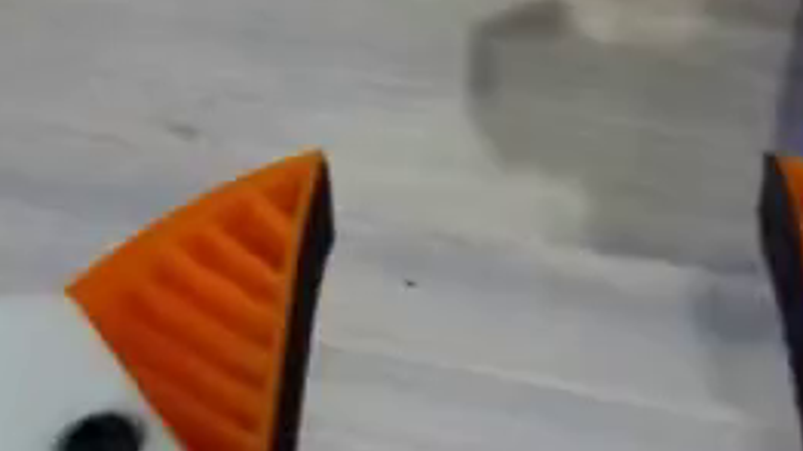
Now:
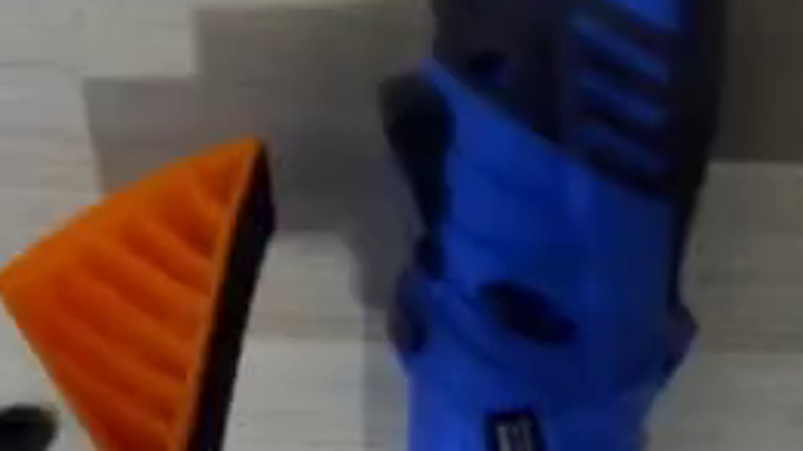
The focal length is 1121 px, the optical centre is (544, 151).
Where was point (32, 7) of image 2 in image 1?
out of view
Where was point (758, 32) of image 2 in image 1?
out of view
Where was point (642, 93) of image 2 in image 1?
out of view
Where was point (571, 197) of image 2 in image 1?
out of view
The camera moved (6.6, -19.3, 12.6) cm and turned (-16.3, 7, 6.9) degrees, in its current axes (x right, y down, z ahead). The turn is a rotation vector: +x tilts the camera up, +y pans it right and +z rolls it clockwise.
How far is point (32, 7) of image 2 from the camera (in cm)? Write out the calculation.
Same point in image 1: out of view, so can't triangulate
Depth by eye: about 18.8 cm
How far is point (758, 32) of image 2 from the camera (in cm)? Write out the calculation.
Same point in image 1: out of view, so can't triangulate
Depth by eye: about 20.3 cm
